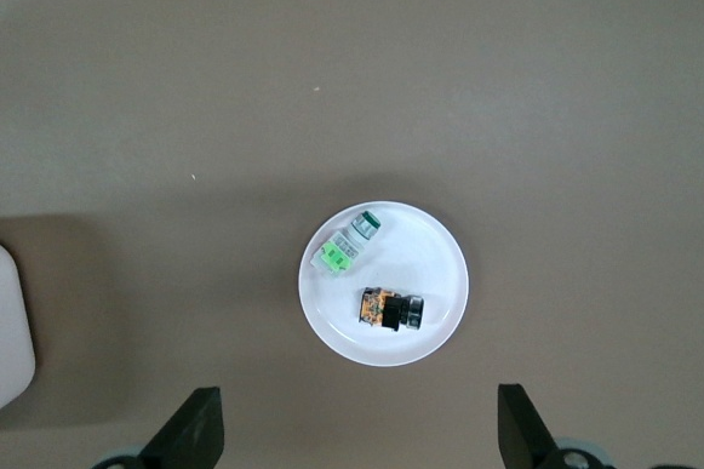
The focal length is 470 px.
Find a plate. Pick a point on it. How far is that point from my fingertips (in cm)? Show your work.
Where the fingertips would meet: at (359, 394), depth: about 16.4 cm
Plate: at (413, 257), depth: about 51.7 cm
Forward = object depth - fingertip depth = 51.7 - 16.4 = 35.3 cm
Right of the fingertips: about 3.6 cm
Down from the fingertips: about -2.3 cm
Total distance = sqrt(forward^2 + right^2 + down^2) = sqrt(35.3^2 + 3.6^2 + (-2.3)^2) = 35.6 cm
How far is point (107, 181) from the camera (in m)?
0.522
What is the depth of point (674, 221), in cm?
50.4
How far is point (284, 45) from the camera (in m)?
0.494
